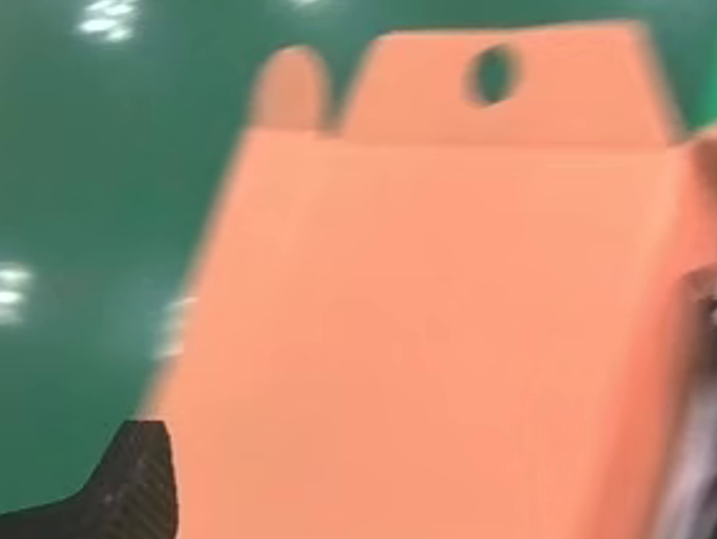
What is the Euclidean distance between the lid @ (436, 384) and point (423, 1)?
About 216 millimeters.
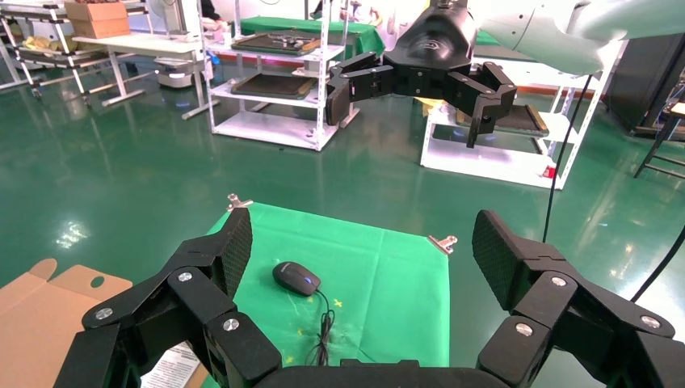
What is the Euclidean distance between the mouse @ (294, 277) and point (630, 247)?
About 2130 millimeters.
